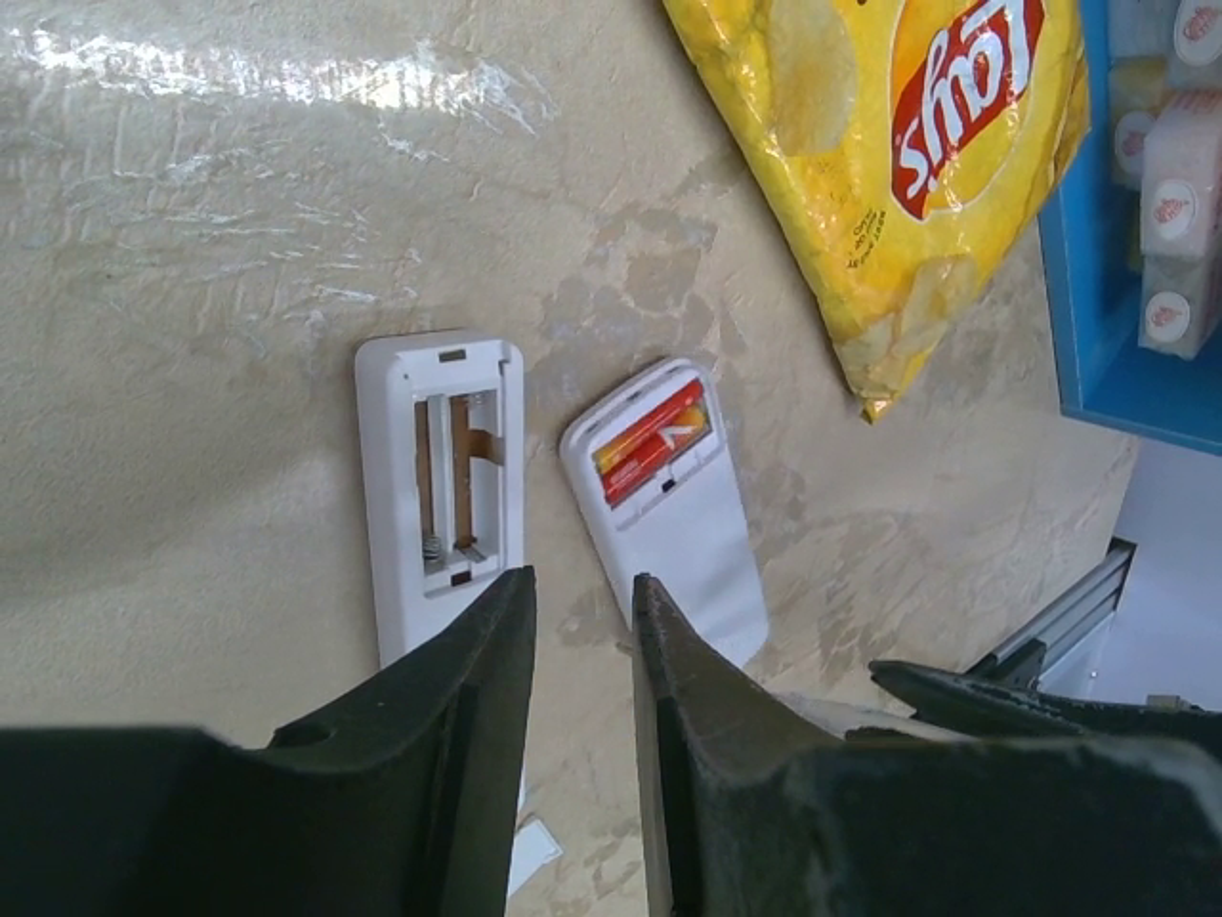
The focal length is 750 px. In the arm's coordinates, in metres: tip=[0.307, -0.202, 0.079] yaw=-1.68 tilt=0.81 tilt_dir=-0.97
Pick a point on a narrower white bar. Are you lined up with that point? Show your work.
Narrower white bar: at (440, 497)
Spot straight below the gripper: (450, 500)
Offset right in the image ≈ -0.002 m
Offset up in the image ≈ 0.002 m
Image right, in the arm's axes = (cos(yaw), sin(yaw)) = (cos(-1.68), sin(-1.68)) = (-0.109, -0.994)
Image up, in the arm's axes = (-sin(yaw), cos(yaw)) = (0.994, -0.109)
Move = offset right · image right + offset up · image up = -0.002 · (-0.109, -0.994) + 0.002 · (0.994, -0.109) = (0.002, 0.002) m
New position = tip + move = (0.307, -0.202) + (0.002, 0.002) = (0.309, -0.200) m
Distance to move = √(0.002² + 0.002²) = 0.003 m
Lined up (within 0.02 m)? 0.003 < 0.02, so yes
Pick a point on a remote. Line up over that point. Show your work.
Remote: at (688, 564)
Spot straight below the gripper: (450, 500)
Offset right in the image ≈ 0.082 m
Offset up in the image ≈ -0.043 m
Image right, in the arm's axes = (cos(yaw), sin(yaw)) = (cos(-1.68), sin(-1.68)) = (-0.109, -0.994)
Image up, in the arm's axes = (-sin(yaw), cos(yaw)) = (0.994, -0.109)
Move = offset right · image right + offset up · image up = 0.082 · (-0.109, -0.994) + (-0.043) · (0.994, -0.109) = (-0.052, -0.077) m
New position = tip + move = (0.307, -0.202) + (-0.052, -0.077) = (0.255, -0.279) m
Distance to move = √((-0.052)² + (-0.077)²) = 0.093 m
Lined up to begin with (within 0.02 m)? 0.093 ≥ 0.02, so no
